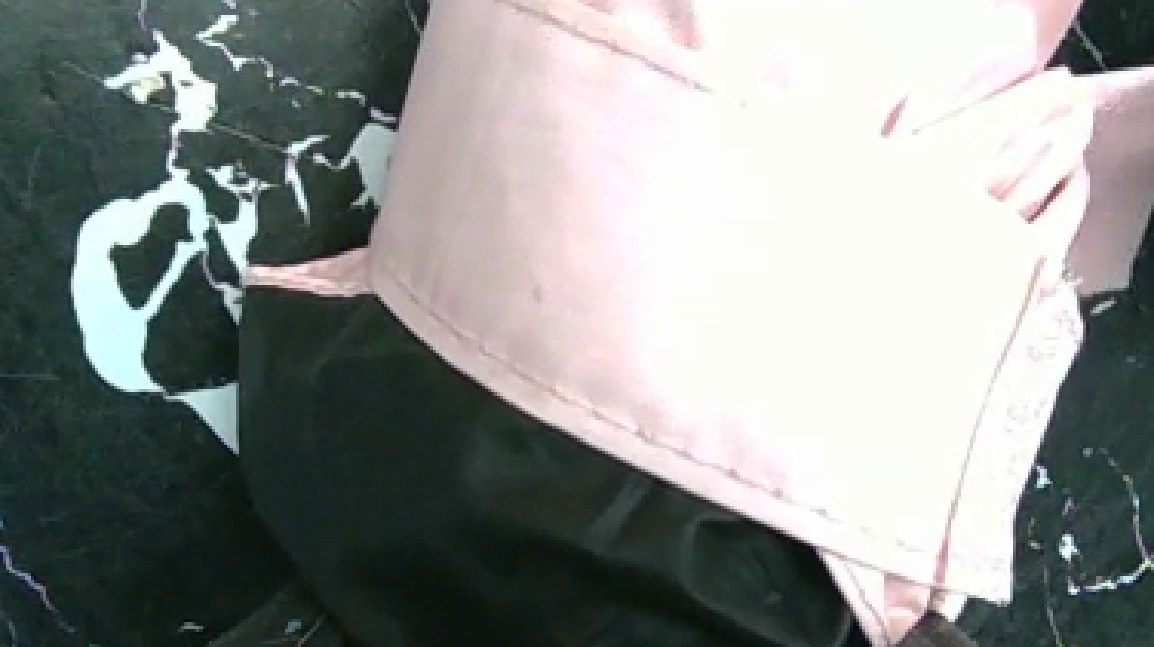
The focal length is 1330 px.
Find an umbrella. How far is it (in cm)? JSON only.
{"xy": [646, 409], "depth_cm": 10.2}
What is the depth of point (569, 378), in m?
0.102
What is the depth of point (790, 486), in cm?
10.3
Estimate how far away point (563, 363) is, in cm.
10.2
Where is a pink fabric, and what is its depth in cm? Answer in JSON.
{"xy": [762, 203], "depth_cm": 10.0}
